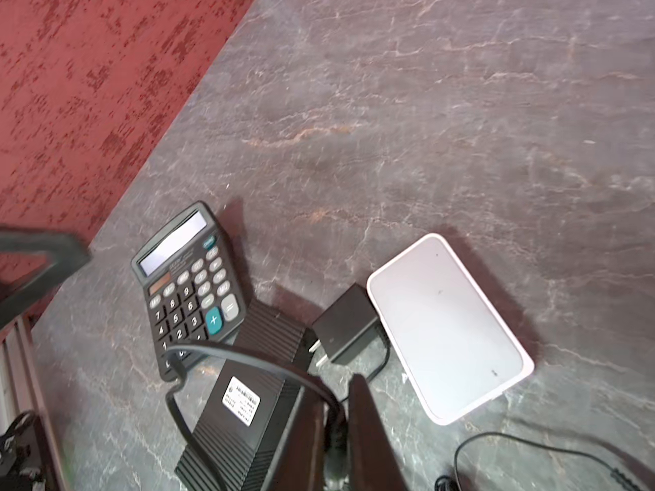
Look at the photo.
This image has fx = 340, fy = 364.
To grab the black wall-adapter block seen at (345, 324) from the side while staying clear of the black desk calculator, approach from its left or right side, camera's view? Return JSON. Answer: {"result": "right"}
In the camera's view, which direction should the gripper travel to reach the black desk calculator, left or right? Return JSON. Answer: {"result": "left"}
